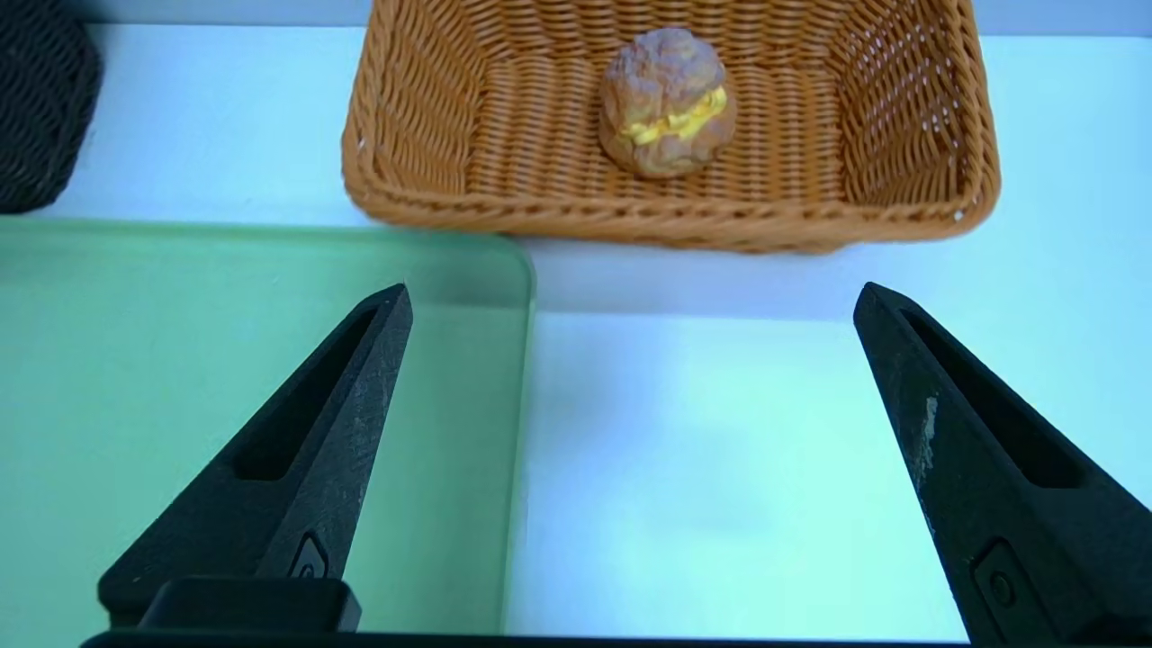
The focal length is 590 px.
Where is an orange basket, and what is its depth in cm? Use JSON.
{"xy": [433, 117], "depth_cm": 32.9}
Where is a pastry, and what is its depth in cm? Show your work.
Pixel: (666, 102)
Opposite edges: (601, 103), (735, 103)
Size in pixels = 735 − 601 = 134 px
True size ≈ 7.2 cm
Depth = focal length × true size ÷ size in pixels = 590 × 7.2 ÷ 134 = 31.7 cm
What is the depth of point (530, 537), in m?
0.293
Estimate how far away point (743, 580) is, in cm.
28.2
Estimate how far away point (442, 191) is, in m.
0.328
